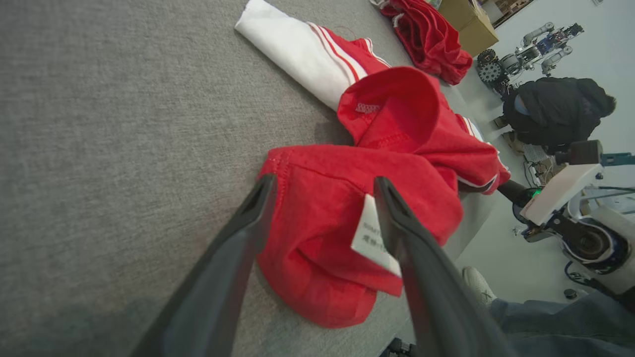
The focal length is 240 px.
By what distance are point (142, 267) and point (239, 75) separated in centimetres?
10.8

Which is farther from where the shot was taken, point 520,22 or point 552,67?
point 520,22

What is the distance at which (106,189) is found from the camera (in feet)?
0.288

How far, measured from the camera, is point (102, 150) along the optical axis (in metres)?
0.090

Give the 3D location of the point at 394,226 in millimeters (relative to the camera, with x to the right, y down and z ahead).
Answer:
(25, 18, 78)

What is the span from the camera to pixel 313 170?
114 mm

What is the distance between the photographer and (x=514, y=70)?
2.212m

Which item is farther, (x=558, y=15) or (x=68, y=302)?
(x=558, y=15)

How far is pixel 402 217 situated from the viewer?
79mm

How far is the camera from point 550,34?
210.1 centimetres

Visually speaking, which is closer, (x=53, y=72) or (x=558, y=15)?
(x=53, y=72)

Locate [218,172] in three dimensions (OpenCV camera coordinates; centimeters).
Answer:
(-4.7, 0.1, 11.5)

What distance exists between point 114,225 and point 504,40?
11.680 ft

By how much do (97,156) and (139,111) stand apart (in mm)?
26

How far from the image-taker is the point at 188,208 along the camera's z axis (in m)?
0.103

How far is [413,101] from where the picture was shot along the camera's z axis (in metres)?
0.140

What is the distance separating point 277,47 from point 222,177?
9.2 cm
